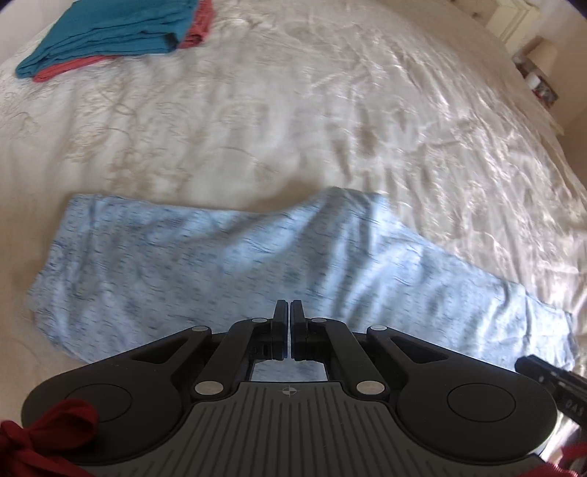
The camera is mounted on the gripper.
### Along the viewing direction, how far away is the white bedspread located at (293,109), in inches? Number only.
11.4

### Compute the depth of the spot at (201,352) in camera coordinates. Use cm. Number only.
8.2

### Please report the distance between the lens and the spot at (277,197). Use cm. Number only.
24.8

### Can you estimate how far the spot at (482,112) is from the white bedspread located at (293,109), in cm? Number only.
48.8

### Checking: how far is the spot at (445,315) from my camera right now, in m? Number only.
0.231

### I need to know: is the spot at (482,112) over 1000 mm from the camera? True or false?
False

